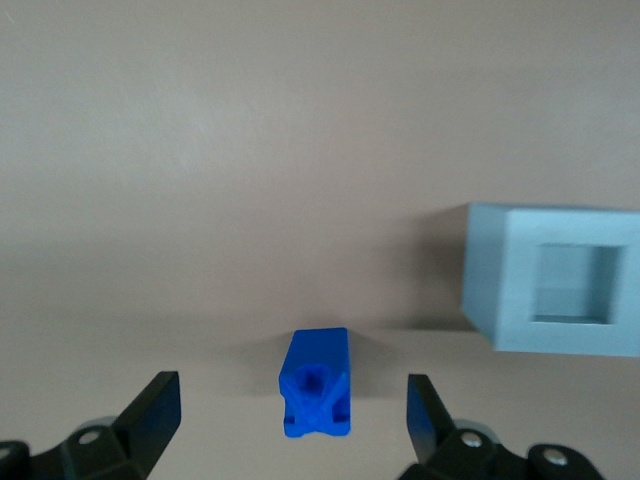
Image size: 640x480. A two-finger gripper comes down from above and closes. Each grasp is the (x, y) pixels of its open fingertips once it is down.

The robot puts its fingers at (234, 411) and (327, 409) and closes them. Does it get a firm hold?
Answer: No

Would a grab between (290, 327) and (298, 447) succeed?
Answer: Yes

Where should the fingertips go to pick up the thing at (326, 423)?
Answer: [[270, 389], [365, 388]]

